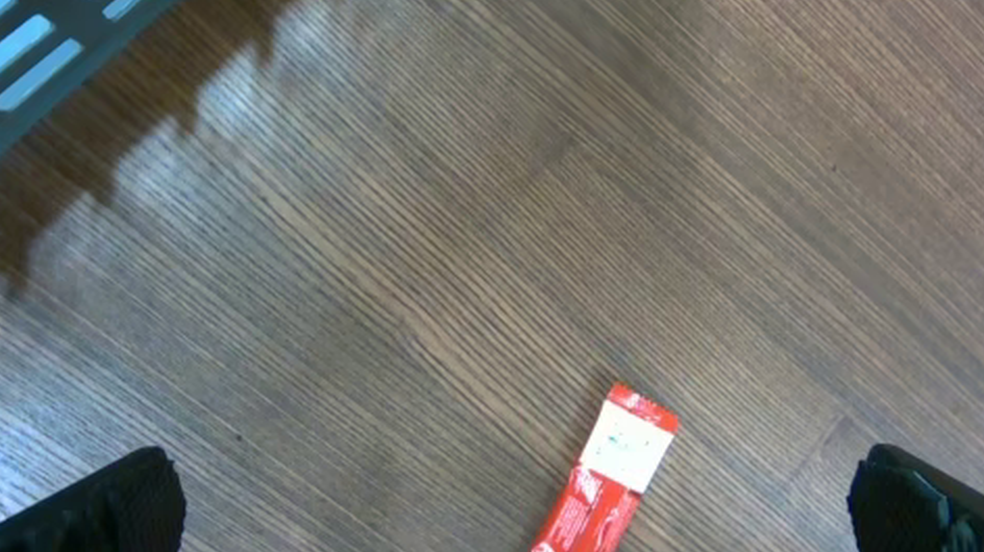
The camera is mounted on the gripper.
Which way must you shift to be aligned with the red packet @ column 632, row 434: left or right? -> right
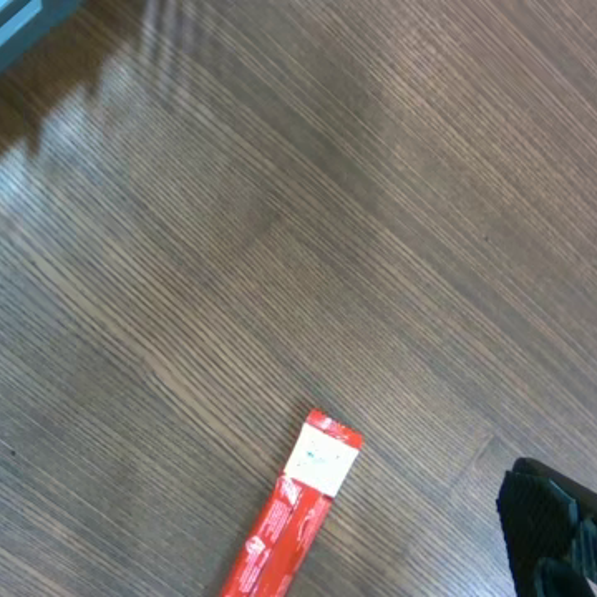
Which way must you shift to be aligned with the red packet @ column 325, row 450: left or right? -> right
